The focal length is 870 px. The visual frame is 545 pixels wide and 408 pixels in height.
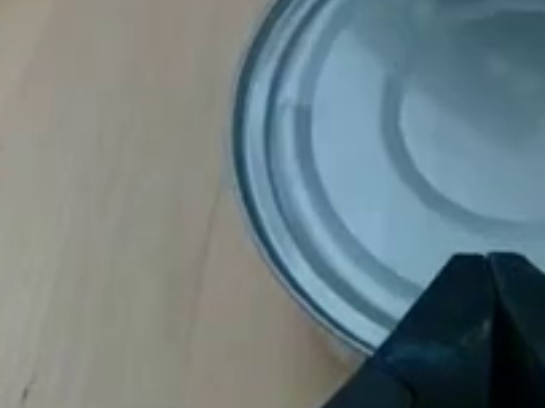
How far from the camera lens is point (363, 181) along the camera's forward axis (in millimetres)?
129

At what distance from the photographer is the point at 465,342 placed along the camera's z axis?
7.7 centimetres

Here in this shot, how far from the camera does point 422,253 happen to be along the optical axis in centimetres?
12.3

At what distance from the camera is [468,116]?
5.03 inches

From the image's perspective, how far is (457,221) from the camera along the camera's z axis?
123 millimetres

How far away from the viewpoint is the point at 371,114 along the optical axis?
0.434ft

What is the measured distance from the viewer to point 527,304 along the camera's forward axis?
8.6 cm

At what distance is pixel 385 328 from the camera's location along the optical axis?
4.64 inches
